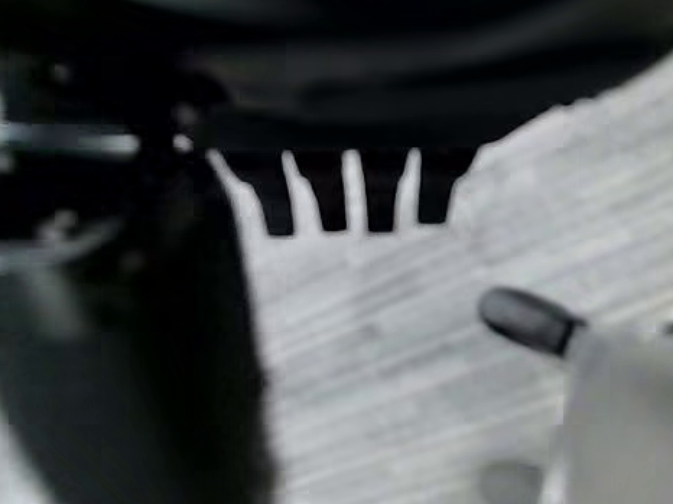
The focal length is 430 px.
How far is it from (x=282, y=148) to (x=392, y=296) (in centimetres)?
60.7

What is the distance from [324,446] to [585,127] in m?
0.632

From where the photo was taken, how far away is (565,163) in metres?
0.566

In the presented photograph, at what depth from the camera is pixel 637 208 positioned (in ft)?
1.762

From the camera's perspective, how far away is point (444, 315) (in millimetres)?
635

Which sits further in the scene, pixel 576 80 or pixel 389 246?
pixel 389 246

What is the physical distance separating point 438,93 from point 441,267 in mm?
594

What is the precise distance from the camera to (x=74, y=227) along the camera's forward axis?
6.4 centimetres

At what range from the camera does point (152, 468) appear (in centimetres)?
9.1

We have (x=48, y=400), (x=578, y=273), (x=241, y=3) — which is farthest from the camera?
(x=578, y=273)

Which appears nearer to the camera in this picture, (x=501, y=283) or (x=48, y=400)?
(x=48, y=400)

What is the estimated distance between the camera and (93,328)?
7.3 centimetres

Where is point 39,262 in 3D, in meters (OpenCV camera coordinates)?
(-0.043, 0.001, 0.068)

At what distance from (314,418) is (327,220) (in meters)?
0.672

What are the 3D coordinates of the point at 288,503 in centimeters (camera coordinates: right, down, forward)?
(-8.1, 43.2, 78.5)

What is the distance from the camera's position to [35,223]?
0.065m

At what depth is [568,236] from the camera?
22.34 inches

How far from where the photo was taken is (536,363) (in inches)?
23.08

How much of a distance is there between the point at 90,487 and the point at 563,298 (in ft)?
1.971

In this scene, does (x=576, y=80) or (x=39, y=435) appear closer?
(x=576, y=80)

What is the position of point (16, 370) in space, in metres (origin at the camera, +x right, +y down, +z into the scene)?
(-0.052, 0.019, 0.077)

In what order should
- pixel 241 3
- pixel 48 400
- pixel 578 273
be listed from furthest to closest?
pixel 578 273 → pixel 48 400 → pixel 241 3

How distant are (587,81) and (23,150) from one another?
0.264ft
